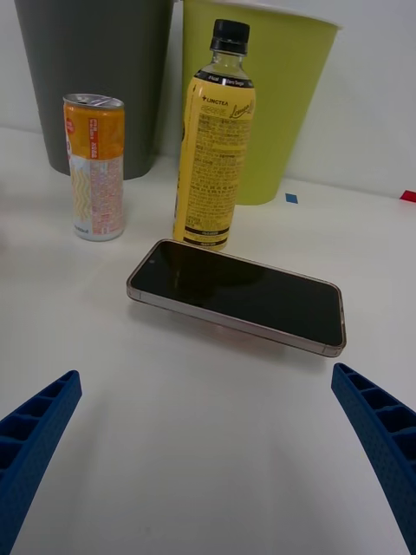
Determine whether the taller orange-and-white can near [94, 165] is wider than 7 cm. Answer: Nope
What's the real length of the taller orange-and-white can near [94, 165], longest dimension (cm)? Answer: Approximately 13.9 cm.
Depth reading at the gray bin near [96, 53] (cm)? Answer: Roughly 39.3 cm.
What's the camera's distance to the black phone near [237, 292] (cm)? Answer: It's roughly 26.1 cm from the lens.
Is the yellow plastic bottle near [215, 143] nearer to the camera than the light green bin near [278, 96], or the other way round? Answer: The yellow plastic bottle is nearer the lens.
